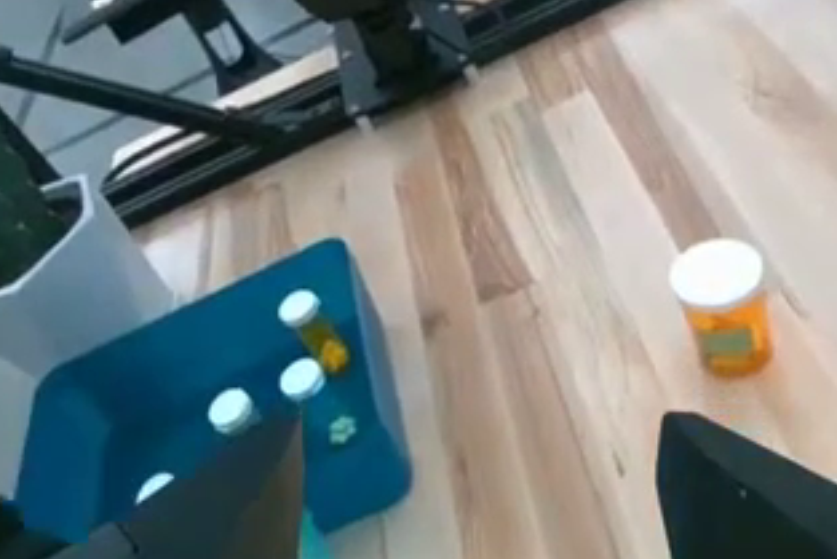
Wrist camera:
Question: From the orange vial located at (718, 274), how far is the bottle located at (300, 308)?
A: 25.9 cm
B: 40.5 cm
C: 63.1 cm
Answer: A: 25.9 cm

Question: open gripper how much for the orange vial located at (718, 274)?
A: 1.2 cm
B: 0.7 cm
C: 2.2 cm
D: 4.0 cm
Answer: D: 4.0 cm

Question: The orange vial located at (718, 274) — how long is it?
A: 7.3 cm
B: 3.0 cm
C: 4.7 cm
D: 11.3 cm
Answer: A: 7.3 cm

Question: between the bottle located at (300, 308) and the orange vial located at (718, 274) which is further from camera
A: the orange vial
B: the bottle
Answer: B: the bottle

